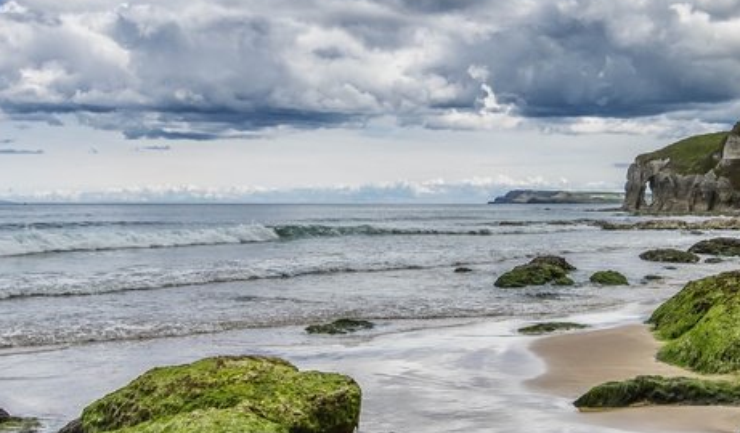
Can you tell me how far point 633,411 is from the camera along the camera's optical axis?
9.75 metres

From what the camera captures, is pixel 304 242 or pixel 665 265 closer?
pixel 665 265

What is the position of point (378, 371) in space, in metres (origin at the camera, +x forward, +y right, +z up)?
(13.68, 0.19, -2.48)

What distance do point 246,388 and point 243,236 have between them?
49.7 m

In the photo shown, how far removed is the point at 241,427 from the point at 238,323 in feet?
44.8

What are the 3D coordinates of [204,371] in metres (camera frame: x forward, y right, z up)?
(8.94, -1.60, -1.56)

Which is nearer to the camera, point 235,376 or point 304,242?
point 235,376

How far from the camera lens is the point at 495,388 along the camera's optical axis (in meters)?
12.0

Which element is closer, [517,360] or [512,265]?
[517,360]

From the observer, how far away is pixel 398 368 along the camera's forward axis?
13.9 metres

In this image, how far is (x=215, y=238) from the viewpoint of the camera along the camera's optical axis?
2198 inches

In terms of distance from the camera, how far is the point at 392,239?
5955 cm

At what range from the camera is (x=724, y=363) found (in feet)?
35.3

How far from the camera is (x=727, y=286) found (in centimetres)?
1328

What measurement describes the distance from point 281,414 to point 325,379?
1.08m

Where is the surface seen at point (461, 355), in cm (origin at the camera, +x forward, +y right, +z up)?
(1478, 165, -245)

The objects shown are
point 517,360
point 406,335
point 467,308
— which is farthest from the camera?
point 467,308

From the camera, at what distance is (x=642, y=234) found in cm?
5862

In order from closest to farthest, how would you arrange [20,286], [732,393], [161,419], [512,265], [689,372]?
1. [161,419]
2. [732,393]
3. [689,372]
4. [20,286]
5. [512,265]

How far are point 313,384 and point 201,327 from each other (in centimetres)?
1194

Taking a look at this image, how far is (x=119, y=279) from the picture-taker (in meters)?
31.8

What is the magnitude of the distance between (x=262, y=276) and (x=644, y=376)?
74.5 feet

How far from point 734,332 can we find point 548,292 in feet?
47.9
